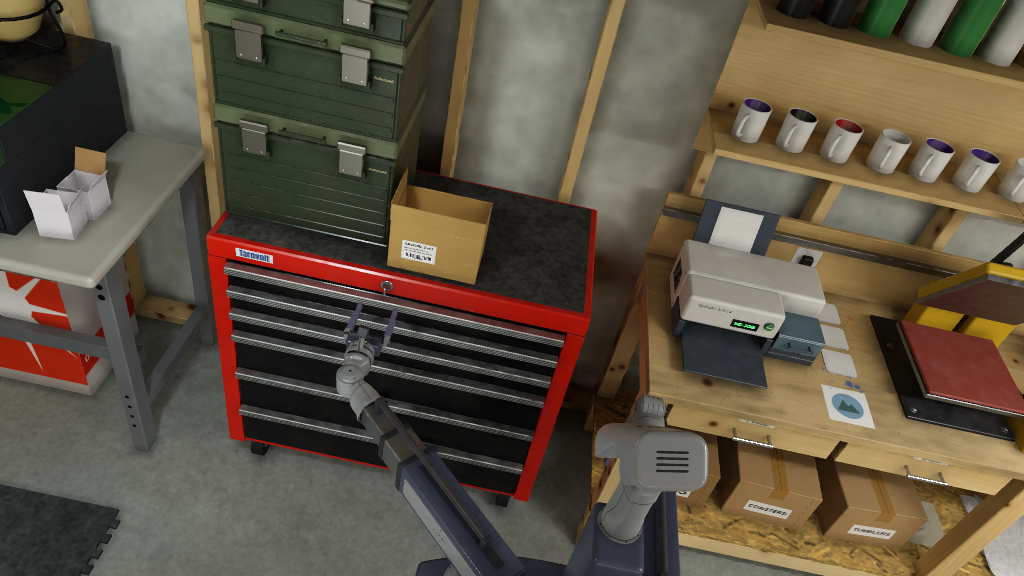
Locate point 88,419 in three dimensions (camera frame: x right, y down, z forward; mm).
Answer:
(-1505, 467, 2627)

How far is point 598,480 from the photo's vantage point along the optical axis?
2.557 metres

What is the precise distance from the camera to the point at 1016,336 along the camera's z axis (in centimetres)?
248.8

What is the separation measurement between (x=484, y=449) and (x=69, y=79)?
1622 millimetres

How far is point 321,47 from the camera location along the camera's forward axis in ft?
5.476

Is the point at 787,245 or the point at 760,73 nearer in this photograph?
the point at 760,73

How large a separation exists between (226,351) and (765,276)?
1.630 meters

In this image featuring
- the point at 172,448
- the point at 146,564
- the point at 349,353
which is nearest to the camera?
the point at 349,353

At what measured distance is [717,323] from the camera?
2114 millimetres

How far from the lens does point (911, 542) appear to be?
102.32 inches

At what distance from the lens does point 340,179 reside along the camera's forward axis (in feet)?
6.215

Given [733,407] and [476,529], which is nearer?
[476,529]

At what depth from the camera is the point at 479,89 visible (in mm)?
2297

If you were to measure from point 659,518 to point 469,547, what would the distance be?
15.57 inches

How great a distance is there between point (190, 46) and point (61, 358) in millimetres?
1178

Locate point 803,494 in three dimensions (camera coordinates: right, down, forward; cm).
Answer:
(95.8, 67.9, 243.1)

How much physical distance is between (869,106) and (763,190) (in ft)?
1.401

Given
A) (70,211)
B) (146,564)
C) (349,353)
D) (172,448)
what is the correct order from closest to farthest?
(349,353) < (70,211) < (146,564) < (172,448)

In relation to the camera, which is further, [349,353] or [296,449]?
[296,449]

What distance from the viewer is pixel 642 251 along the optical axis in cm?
261.9

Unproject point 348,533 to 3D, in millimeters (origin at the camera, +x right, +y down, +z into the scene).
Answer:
(-549, 825, 2483)

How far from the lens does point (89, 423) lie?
261.6cm

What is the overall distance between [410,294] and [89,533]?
133.6 centimetres
